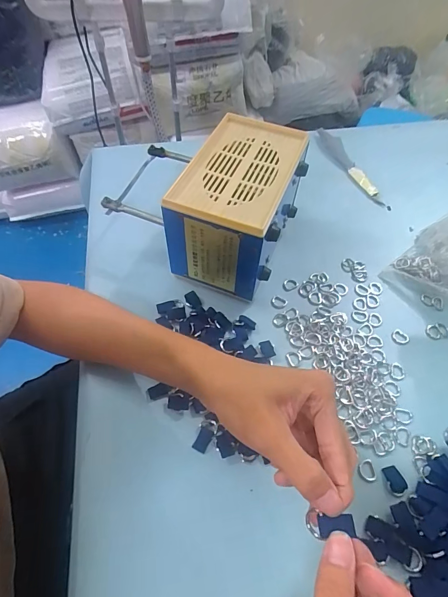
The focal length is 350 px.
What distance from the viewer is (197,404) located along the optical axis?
0.350 meters

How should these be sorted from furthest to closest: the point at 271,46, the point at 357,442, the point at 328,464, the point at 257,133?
the point at 271,46
the point at 257,133
the point at 357,442
the point at 328,464

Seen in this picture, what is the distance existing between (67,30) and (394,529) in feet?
5.372

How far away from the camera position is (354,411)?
353 mm

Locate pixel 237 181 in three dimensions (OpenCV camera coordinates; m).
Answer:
(0.014, -0.126, 0.371)

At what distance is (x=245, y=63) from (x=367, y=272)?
1057 mm

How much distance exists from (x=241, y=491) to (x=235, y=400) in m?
0.127

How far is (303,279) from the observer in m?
0.444

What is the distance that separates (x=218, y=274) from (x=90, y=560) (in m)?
0.290

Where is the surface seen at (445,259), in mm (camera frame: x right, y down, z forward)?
(276, -48, 431)

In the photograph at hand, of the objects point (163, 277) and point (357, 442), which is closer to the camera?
point (357, 442)

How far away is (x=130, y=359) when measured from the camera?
0.318 m

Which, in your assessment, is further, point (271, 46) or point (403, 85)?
point (403, 85)

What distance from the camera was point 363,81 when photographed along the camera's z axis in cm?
157.9

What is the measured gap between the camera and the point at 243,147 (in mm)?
403

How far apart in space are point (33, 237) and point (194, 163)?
4.663ft

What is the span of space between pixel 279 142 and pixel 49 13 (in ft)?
2.718

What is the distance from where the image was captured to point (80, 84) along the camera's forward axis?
116.9cm

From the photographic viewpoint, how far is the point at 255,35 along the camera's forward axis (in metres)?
1.175

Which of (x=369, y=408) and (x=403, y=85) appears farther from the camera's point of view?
(x=403, y=85)

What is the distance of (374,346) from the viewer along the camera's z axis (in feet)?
1.301

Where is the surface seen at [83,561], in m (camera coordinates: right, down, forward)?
(-0.115, 0.216, 0.283)

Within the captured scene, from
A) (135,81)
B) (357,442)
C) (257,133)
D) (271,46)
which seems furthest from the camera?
(271,46)
